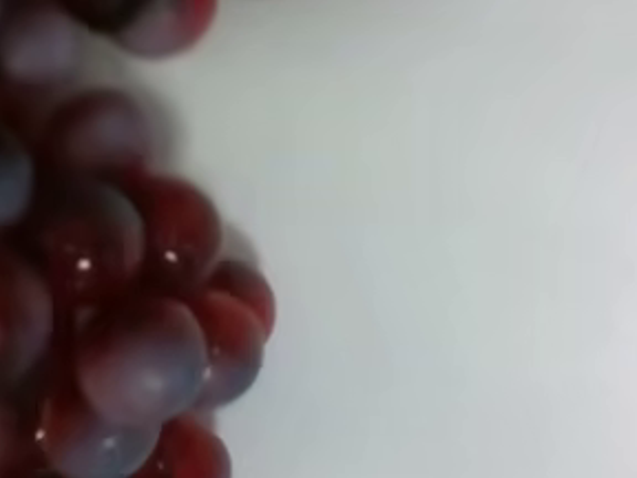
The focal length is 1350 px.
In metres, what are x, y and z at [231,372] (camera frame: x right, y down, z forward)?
(-0.013, 0.019, 0.195)

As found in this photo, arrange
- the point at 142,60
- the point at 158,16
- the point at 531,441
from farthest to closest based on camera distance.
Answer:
the point at 531,441 → the point at 142,60 → the point at 158,16

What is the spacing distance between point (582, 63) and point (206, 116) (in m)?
0.057

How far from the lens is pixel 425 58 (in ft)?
0.672

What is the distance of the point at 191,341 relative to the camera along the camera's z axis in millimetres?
179

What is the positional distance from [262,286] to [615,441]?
6.2cm

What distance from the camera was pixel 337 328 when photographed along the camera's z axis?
0.712 ft

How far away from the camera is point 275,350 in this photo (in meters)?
0.219

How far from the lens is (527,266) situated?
0.214 m

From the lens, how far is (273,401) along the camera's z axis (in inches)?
8.73

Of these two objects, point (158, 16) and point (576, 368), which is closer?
point (158, 16)

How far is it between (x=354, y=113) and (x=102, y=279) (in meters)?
0.051

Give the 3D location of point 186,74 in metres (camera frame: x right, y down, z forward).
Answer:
(-0.020, -0.025, 0.205)

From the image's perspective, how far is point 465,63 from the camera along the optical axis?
20.5 cm

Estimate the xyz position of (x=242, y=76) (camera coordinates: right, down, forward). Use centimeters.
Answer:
(-1.2, -2.5, 20.5)

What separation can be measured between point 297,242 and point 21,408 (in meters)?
0.050

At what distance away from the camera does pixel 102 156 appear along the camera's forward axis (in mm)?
192

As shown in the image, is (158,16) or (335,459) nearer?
(158,16)

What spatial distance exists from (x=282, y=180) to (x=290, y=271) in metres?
0.015

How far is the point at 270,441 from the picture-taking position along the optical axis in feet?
0.735

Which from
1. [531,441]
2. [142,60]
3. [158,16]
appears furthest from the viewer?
[531,441]

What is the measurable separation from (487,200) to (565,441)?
42mm

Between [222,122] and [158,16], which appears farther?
[222,122]
